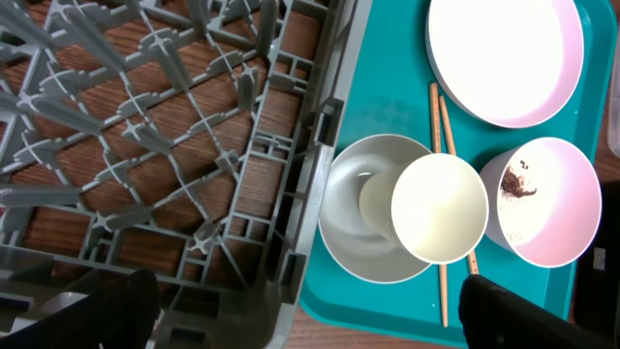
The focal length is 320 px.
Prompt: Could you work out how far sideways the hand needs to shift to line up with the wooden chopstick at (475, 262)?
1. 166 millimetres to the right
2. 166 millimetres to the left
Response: 1.

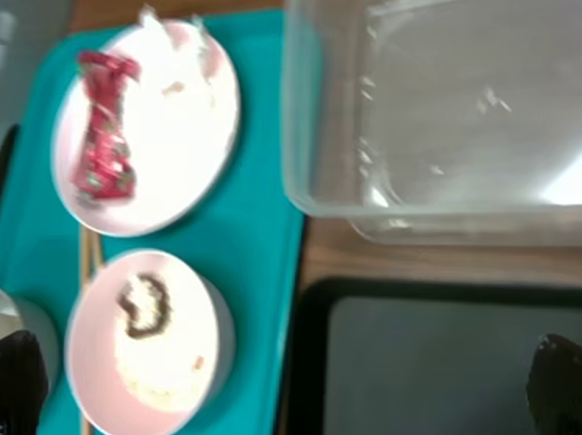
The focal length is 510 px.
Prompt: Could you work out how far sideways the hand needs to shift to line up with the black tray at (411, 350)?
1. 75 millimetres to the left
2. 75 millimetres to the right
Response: 2.

